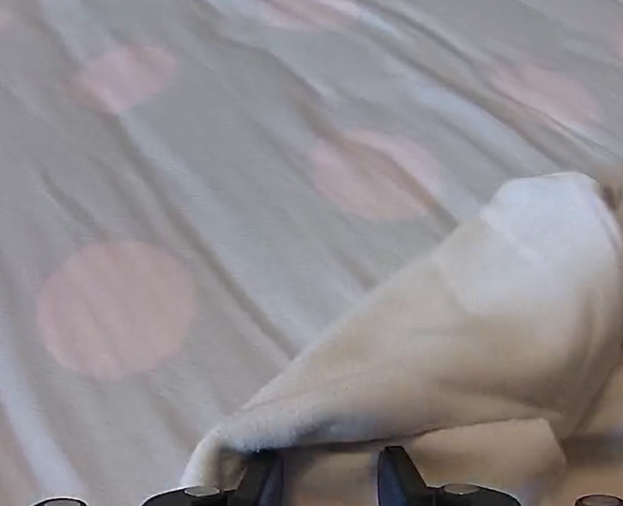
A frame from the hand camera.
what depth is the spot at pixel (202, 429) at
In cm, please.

roughly 22.7 centimetres

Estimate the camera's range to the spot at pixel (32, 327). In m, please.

roughly 0.254 metres

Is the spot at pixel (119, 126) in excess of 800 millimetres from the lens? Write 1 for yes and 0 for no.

0

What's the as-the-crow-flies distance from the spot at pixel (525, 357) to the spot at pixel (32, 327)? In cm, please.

roughly 19.7 centimetres

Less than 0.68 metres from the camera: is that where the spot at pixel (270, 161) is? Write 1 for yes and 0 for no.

1

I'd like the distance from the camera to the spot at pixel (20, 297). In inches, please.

roughly 10.4 inches

